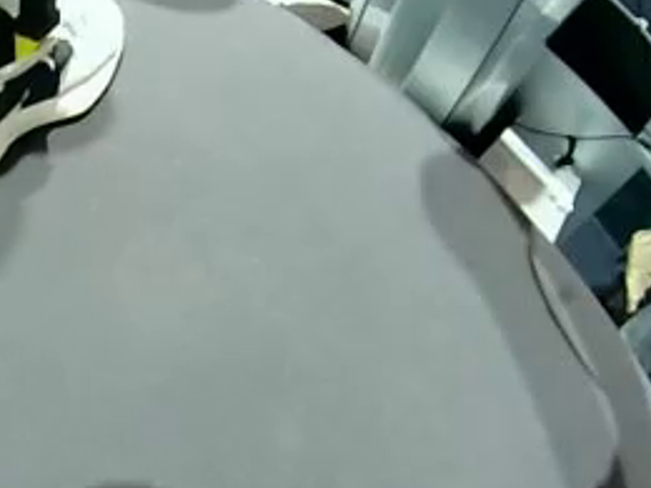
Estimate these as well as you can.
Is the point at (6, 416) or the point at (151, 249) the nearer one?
The point at (6, 416)
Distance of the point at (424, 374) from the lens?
About 39.2 centimetres
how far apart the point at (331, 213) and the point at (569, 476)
About 30.9 centimetres
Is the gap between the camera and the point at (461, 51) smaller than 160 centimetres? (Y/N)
Y
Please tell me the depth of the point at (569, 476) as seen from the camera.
About 40.9 centimetres
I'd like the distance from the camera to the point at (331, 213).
About 44.2 centimetres
